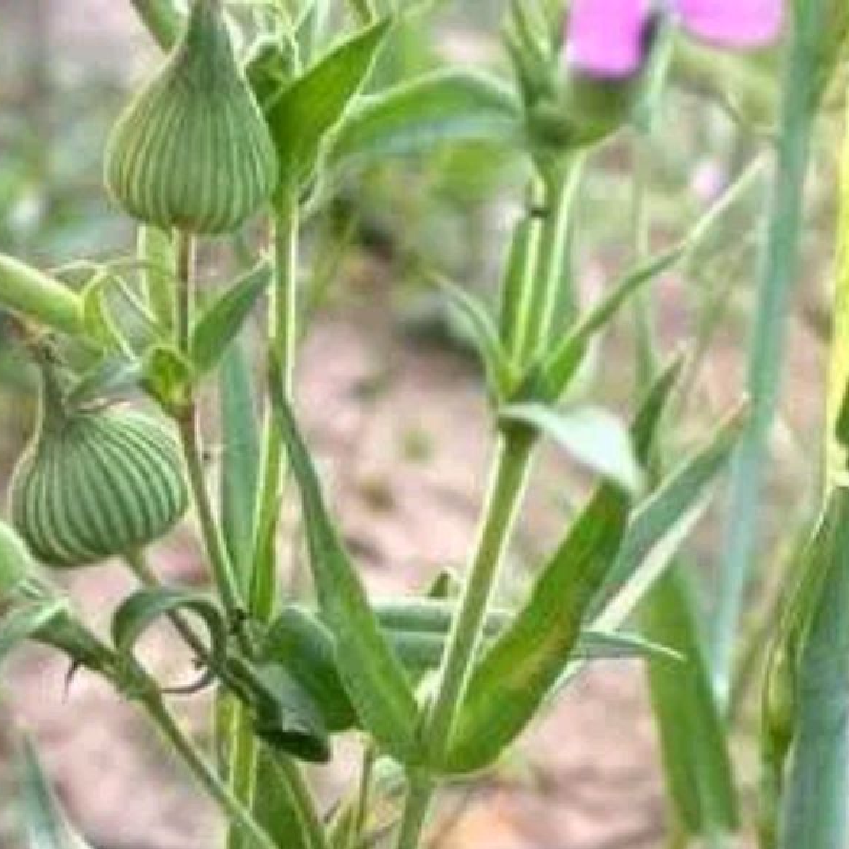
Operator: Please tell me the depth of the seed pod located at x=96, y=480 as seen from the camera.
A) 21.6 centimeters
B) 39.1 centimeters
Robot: B
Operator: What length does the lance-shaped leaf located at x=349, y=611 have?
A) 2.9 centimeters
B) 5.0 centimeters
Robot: A
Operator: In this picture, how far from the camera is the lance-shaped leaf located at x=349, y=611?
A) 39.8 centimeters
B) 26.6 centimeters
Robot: A
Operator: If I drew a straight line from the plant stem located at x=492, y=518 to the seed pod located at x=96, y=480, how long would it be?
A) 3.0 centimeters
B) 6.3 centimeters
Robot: A
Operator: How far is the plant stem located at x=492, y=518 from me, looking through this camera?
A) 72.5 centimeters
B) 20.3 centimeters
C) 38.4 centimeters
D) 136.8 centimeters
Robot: C
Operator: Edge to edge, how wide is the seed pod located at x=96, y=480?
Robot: 1.3 centimeters.
